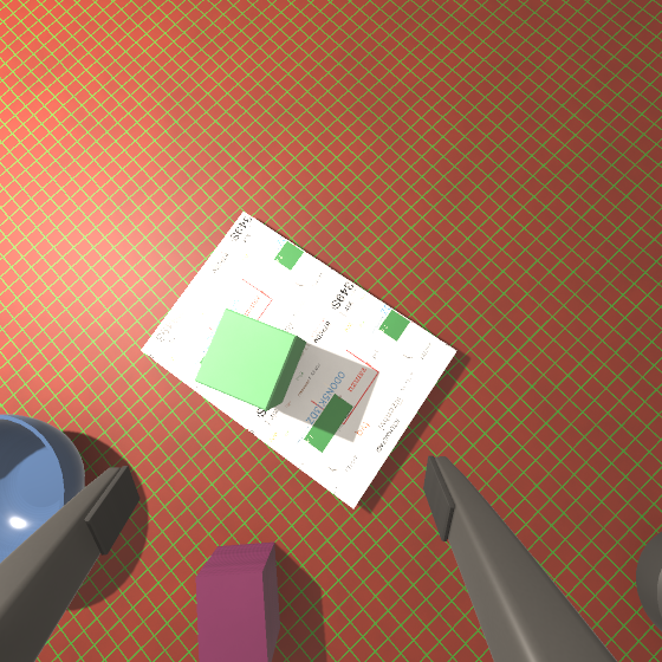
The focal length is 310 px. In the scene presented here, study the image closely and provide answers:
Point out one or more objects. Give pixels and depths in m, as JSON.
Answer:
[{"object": "bowl", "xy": [33, 476], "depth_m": 0.277}, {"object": "book", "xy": [337, 367], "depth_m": 0.266}, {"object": "block", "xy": [238, 604], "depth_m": 0.224}, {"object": "cube", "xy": [251, 361], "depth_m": 0.215}]

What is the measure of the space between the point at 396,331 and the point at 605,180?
0.24m

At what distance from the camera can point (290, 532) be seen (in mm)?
265

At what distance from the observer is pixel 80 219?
0.31 metres

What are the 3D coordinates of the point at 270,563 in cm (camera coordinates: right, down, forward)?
(-4.8, 18.4, 24.7)

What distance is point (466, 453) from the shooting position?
0.27 metres

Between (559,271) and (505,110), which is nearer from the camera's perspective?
(559,271)

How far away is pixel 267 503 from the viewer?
269 mm

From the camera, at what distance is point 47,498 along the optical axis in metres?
0.27

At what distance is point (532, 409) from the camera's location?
267 mm

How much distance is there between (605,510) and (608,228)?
0.24 metres

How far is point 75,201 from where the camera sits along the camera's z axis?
311mm

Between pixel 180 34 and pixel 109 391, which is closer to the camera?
pixel 109 391

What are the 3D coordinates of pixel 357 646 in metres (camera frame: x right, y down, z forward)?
(0.022, 0.255, 0.253)

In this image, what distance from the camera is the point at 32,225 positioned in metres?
0.31

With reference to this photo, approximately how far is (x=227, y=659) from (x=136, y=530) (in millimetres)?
124

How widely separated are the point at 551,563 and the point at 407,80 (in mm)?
451

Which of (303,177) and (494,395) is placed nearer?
(494,395)
